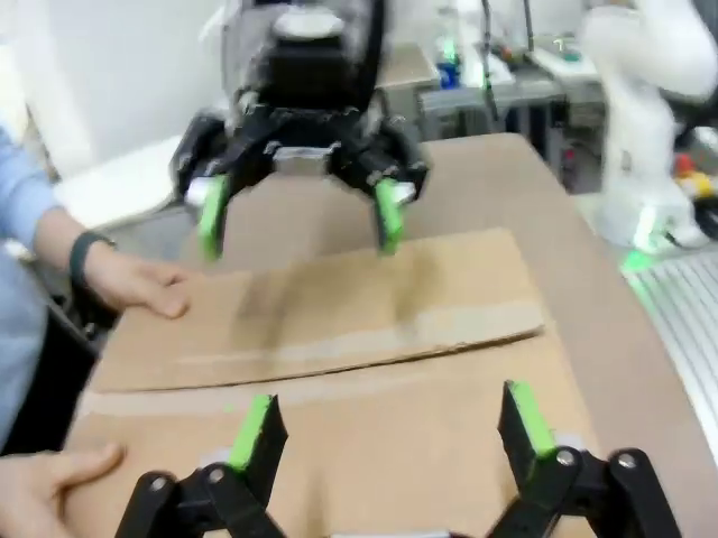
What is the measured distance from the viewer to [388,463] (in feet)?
0.62

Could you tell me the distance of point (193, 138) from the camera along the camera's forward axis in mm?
217

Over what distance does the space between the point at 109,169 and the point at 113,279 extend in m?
1.10

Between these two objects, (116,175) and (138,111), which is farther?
(138,111)

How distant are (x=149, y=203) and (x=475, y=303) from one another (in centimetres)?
79.6

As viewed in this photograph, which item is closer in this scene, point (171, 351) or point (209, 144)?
point (209, 144)

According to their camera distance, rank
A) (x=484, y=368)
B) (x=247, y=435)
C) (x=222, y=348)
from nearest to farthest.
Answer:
(x=247, y=435) < (x=484, y=368) < (x=222, y=348)

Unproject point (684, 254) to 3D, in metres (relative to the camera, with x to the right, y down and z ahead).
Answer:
(0.565, -0.035, 0.547)

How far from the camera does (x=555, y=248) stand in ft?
1.44

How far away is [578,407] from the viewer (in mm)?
184

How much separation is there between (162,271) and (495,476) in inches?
13.04

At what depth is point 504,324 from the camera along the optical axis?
0.784 ft

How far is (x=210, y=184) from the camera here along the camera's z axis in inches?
8.12

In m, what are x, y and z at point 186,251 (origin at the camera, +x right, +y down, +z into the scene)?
(-0.273, -0.037, 0.604)

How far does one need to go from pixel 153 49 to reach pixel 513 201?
2034 millimetres

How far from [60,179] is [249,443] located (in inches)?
77.56

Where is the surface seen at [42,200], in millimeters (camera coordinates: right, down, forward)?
(-374, -89, 370)

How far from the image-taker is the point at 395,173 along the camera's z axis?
0.762ft

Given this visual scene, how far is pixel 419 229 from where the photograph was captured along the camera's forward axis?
519 mm

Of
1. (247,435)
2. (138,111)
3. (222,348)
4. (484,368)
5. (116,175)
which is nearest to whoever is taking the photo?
(247,435)

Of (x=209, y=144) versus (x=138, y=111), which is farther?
(x=138, y=111)

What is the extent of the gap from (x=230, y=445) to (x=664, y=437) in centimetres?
31.9

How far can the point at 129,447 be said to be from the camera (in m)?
0.22
